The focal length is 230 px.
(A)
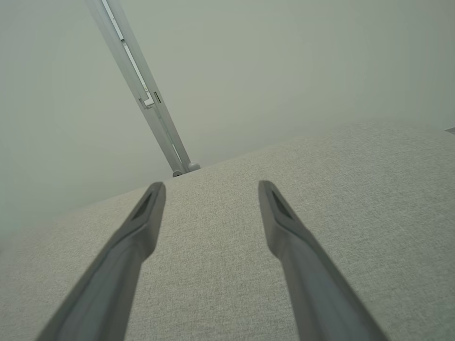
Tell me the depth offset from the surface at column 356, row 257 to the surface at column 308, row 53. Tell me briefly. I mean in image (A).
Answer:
That's about 31.5cm.
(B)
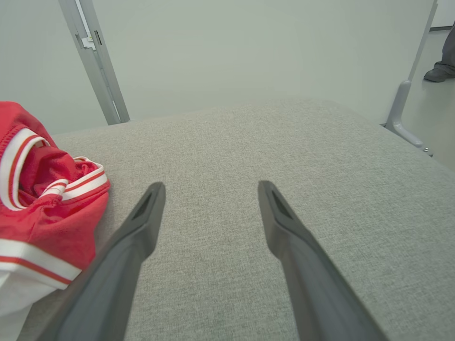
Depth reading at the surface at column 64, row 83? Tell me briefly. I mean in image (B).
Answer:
About 50.5cm from the camera.
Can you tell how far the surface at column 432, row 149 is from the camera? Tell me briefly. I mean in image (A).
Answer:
Looks like 33.3cm.
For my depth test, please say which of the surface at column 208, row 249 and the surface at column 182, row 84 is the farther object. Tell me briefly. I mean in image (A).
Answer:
The surface at column 182, row 84 lies farther out.
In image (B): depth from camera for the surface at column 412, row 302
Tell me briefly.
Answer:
17.0cm.
